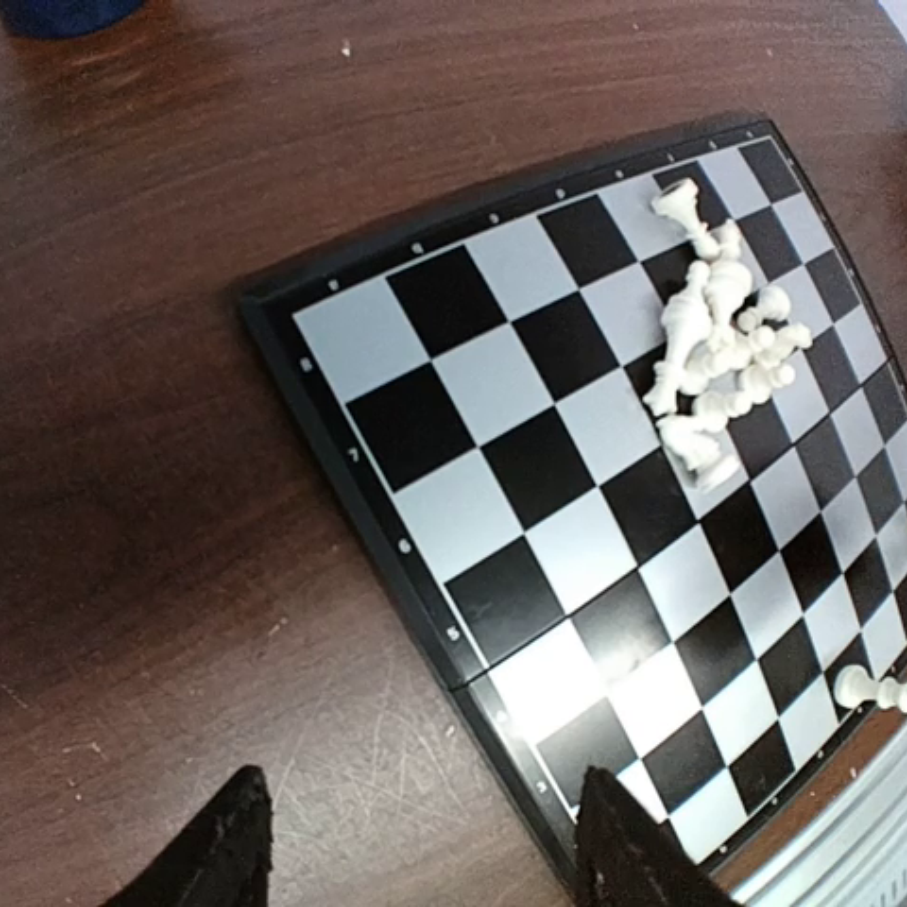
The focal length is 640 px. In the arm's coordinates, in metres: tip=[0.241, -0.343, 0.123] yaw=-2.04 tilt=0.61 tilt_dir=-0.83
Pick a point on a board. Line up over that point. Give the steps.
Board: at (618, 618)
Where the gripper would land: (343, 680)
Offset right in the image ≈ 0.092 m
Offset up in the image ≈ 0.019 m
Image right, in the arm's axes = (cos(yaw), sin(yaw)) = (cos(-2.04), sin(-2.04)) = (-0.452, -0.892)
Image up, in the arm's axes = (-sin(yaw), cos(yaw)) = (0.892, -0.452)
Move = offset right × image right + offset up × image up = 0.092 × (-0.452, -0.892) + 0.019 × (0.892, -0.452) = (-0.025, -0.091) m
Goal = tip + move = (0.241, -0.343) + (-0.025, -0.091) = (0.216, -0.434) m
Distance to move = √((-0.025)² + (-0.091)²) = 0.094 m
Lined up before moving (within 0.02 m)? 0.094 ≥ 0.02, so no
